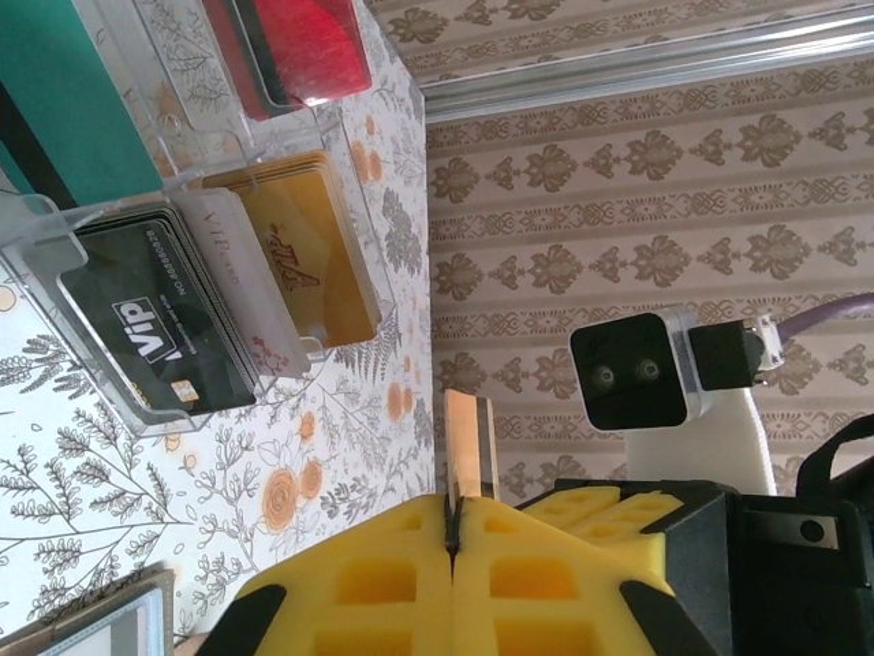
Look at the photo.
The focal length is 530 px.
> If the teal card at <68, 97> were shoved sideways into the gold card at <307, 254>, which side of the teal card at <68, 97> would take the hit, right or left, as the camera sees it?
Right.
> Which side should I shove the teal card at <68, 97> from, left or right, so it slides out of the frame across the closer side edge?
Right.
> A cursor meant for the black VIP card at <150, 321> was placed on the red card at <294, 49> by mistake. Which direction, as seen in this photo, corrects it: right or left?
Left.
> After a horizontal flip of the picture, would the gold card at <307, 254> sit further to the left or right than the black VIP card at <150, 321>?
Left.
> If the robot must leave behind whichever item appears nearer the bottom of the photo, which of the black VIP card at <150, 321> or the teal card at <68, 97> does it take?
The teal card.
